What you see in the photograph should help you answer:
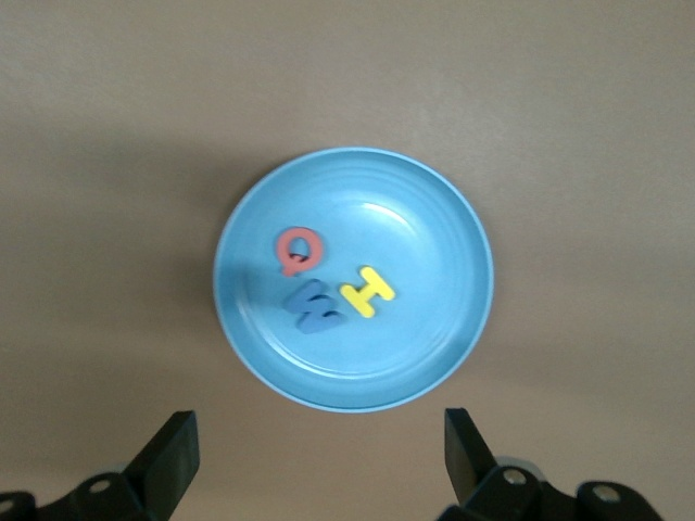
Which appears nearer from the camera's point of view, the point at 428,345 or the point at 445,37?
the point at 445,37

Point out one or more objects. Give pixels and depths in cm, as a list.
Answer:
- blue plate (358,195): 30.1 cm

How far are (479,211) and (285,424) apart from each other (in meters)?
0.235

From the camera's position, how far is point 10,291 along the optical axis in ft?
1.040

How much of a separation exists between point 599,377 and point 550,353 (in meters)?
0.051

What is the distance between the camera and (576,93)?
295mm

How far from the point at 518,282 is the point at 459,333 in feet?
0.205

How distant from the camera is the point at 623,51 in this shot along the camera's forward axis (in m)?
0.289

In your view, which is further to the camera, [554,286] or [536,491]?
[554,286]

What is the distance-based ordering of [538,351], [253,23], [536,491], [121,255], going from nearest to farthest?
[536,491] < [253,23] < [121,255] < [538,351]

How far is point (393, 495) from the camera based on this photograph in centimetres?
37.3

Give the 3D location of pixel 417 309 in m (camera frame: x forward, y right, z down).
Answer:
(0.323, 0.052, 0.037)

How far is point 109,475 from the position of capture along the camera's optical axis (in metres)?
0.107

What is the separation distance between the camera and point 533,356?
344 mm

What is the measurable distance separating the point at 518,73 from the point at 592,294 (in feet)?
0.589

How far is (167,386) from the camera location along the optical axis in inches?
13.40

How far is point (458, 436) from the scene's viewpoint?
0.127 meters

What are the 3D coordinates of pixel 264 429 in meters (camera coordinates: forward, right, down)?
(0.353, -0.072, 0.141)
